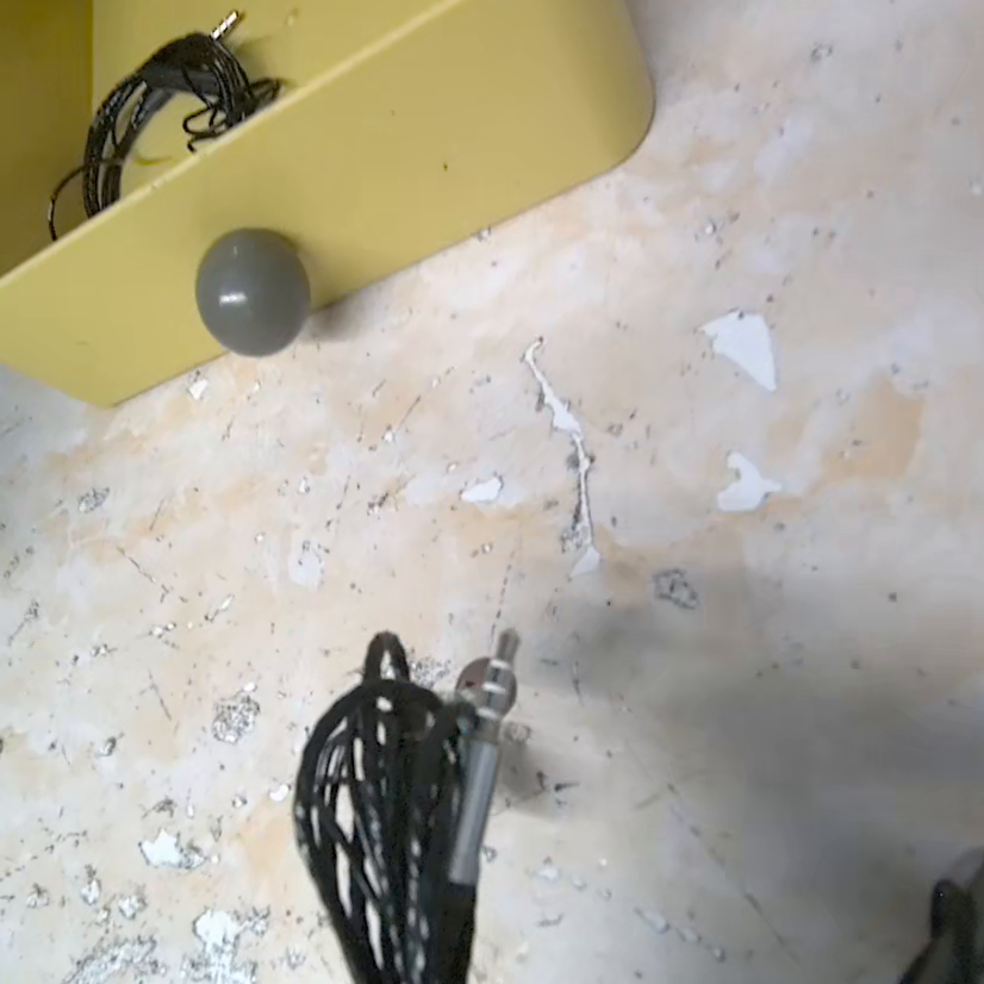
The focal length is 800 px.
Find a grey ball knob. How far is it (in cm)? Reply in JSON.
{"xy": [255, 300], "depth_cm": 19.2}
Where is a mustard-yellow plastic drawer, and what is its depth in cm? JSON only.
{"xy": [437, 27], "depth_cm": 15.3}
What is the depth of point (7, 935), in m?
0.246
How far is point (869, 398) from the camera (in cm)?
15.2
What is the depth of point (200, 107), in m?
0.271
